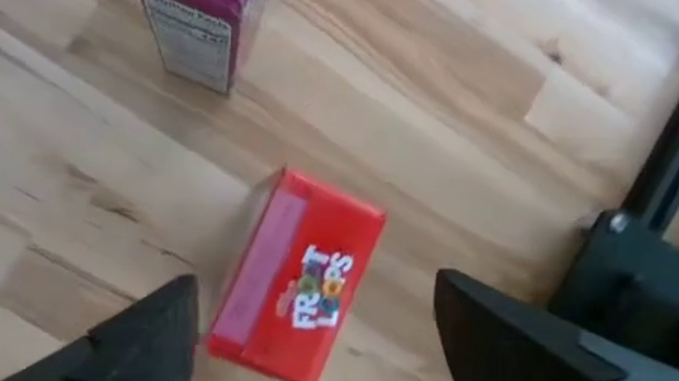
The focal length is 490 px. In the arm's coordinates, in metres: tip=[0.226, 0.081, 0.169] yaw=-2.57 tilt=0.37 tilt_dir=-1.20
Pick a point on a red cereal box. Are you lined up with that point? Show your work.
Red cereal box: pixel (296, 297)
Going straight down, the gripper lands at: (289, 257)
Offset right in the picture: about 0.002 m
Offset up in the picture: about -0.016 m
Picture right, in the arm's axes = (cos(yaw), sin(yaw)) = (cos(-2.57), sin(-2.57)) = (-0.841, -0.541)
Picture up, in the arm's axes = (-sin(yaw), cos(yaw)) = (0.541, -0.841)
Move = offset right * picture right + offset up * picture up = 0.002 * (-0.841, -0.541) + (-0.016) * (0.541, -0.841) = (-0.010, 0.012) m
Goal = tip + move = (0.226, 0.081) + (-0.010, 0.012) = (0.216, 0.093) m
Length of the move = sqrt((-0.010)^2 + 0.012^2) = 0.016 m
Lined up (within 0.02 m)? 0.016 < 0.02, so yes
